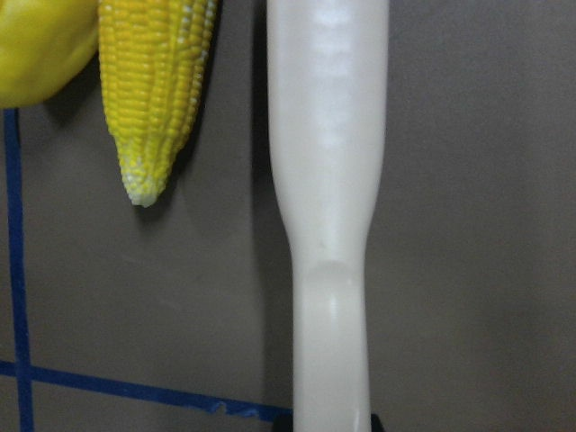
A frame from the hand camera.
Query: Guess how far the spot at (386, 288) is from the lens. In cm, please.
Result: approx. 21.4 cm
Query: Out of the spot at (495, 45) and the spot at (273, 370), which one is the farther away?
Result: the spot at (273, 370)
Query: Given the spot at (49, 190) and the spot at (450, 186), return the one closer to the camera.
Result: the spot at (450, 186)
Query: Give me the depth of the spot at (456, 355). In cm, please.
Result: approx. 21.4 cm
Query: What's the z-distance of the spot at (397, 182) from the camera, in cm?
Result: approx. 20.4 cm
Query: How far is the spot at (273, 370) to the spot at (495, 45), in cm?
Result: approx. 19.7 cm
